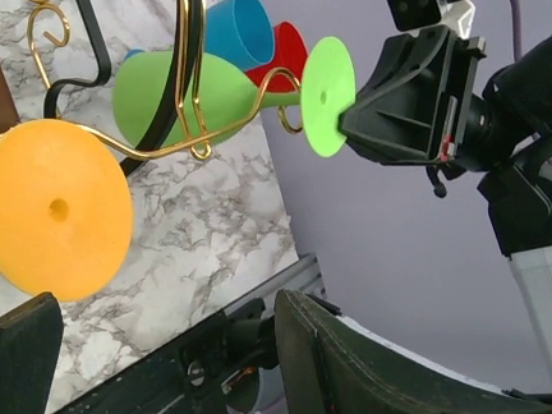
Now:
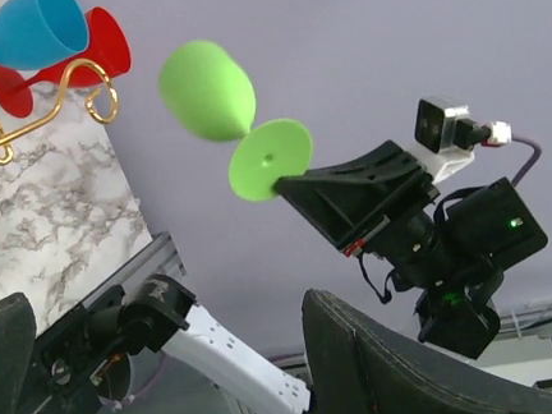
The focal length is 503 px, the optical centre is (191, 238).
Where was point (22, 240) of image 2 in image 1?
[179, 239]
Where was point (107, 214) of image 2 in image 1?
[259, 226]
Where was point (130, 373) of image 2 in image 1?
[259, 389]
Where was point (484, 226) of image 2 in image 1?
moved
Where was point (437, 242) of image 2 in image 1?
moved
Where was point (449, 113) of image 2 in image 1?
moved
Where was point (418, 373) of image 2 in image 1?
on the gripper
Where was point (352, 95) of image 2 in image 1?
out of view
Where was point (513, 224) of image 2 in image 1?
moved
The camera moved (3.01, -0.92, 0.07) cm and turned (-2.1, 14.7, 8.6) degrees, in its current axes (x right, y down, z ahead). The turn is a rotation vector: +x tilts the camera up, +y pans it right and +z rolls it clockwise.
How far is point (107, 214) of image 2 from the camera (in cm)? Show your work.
In image 1: (259, 226)
Lens distortion: small
Without the rotation = (259, 226) rotated by (2.1, -14.7, -8.6) degrees = (126, 207)
Parallax in x = 126 - 107 = 19 px
Pixels from centre = 126 - 191 = -65 px
Depth = (focal length * move right - pixels from centre * move ahead) / parallax = (503 * 3.01 - (-65) * 0.07) / 19 = (1514.03 - (-4.55)) / 19 = 1518.58 / 19 = 79.9 cm
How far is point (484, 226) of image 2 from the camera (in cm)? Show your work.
In image 1: it moved, so can't triangulate
Depth by eye ≈ 43.4 cm
